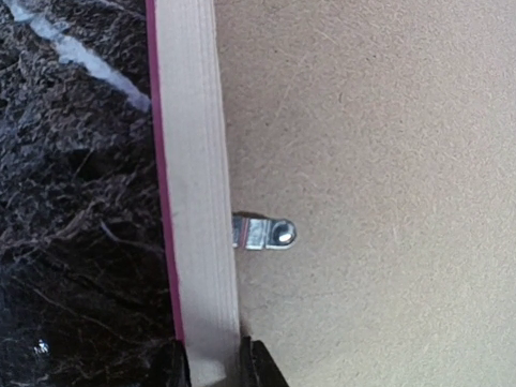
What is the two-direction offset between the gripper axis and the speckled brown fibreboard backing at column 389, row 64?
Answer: Right by 6.2 centimeters and up by 7.1 centimeters
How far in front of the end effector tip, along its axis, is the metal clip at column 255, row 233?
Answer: 2.6 centimeters
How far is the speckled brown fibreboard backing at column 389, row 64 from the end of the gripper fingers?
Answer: 11.0 centimeters
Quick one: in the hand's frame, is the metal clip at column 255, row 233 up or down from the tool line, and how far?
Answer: Up by 2.5 centimeters
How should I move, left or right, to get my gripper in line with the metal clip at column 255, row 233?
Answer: Right
